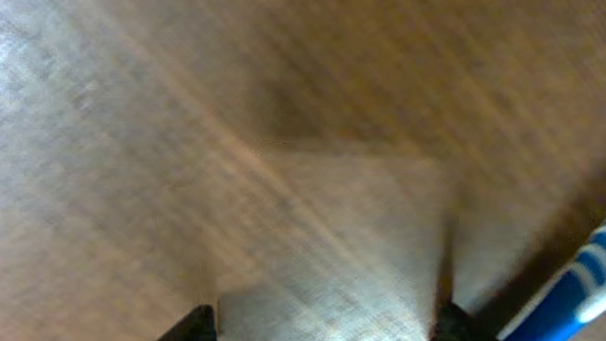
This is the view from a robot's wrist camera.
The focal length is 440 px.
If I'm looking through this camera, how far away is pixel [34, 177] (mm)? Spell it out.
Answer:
Ninety-one millimetres
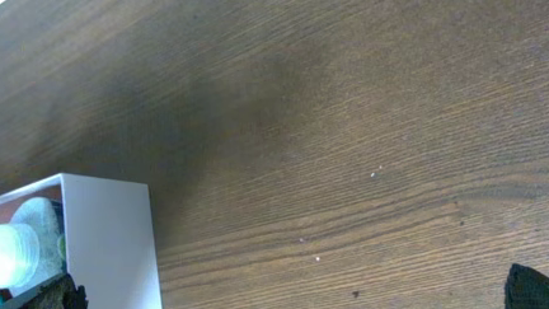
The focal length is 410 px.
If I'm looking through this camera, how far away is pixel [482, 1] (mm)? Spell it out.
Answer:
Two hundred eighty-four millimetres
